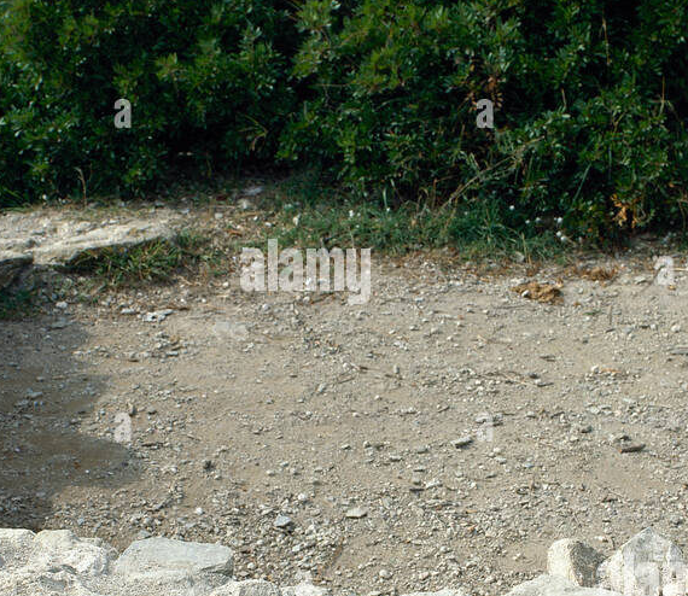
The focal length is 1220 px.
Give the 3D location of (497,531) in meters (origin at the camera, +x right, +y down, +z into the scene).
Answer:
(0.69, 1.05, 5.47)

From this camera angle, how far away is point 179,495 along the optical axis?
5753mm

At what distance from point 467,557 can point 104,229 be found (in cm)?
384

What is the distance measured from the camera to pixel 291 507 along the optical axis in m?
5.66

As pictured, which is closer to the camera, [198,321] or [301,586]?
[301,586]

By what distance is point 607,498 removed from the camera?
5.67 metres

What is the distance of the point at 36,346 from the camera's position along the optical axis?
707 cm

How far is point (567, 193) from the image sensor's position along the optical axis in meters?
8.14

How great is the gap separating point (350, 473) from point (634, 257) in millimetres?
2962

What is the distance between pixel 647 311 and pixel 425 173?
1.91 m

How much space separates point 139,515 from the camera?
561 centimetres

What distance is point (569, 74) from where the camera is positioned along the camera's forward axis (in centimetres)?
813

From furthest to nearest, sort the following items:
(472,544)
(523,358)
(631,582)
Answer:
(523,358), (472,544), (631,582)

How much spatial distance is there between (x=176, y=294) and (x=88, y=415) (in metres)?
1.40

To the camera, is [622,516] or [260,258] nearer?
[622,516]

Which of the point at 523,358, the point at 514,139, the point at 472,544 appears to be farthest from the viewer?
the point at 514,139

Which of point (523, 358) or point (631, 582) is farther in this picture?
point (523, 358)

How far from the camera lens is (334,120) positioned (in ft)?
27.6

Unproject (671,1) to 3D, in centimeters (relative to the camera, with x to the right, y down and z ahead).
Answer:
(212, -192, 806)

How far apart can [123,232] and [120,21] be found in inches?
61.7

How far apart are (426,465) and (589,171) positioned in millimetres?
2966

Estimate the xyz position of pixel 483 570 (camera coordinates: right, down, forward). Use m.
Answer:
(0.60, 1.17, 5.24)

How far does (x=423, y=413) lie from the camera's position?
6.37 m
